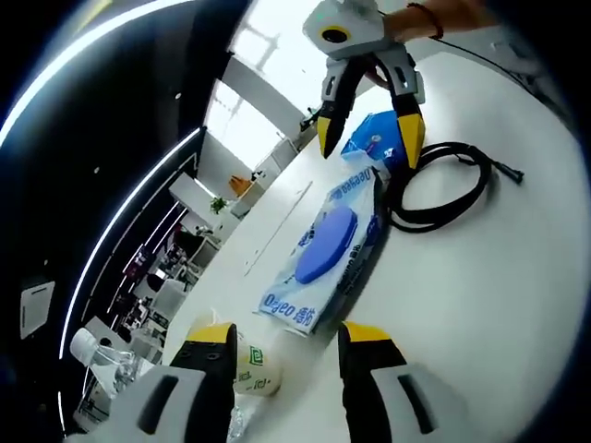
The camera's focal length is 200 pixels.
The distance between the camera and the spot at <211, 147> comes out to 178.5 in.
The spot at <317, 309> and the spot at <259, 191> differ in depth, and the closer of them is the spot at <317, 309>.
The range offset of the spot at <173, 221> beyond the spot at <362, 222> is 190.4 in.
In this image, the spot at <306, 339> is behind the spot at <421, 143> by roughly 1.6 in.
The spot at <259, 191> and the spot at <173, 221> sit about 131.9 in from each other.
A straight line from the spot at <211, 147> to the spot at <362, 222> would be 213.0 in long.
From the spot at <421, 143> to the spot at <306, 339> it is 8.1 in.
